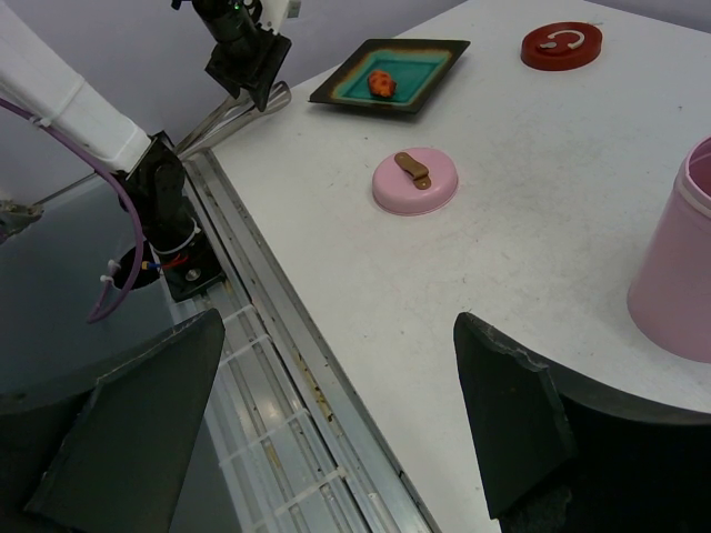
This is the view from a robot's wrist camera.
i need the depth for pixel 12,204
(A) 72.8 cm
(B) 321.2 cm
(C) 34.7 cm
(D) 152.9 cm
(A) 72.8 cm
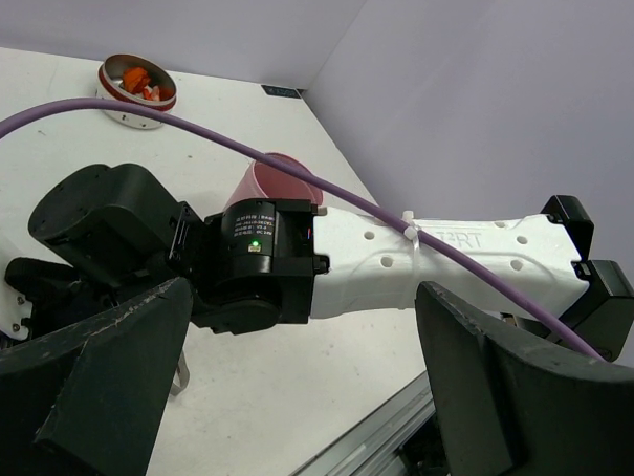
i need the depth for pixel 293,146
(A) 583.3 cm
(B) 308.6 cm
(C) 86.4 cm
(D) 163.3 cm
(C) 86.4 cm
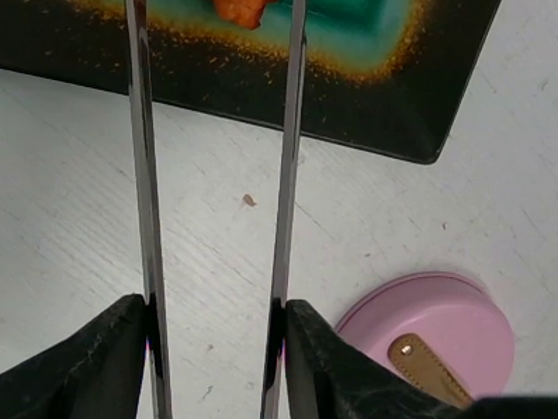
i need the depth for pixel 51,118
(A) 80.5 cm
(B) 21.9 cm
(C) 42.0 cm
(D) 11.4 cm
(B) 21.9 cm
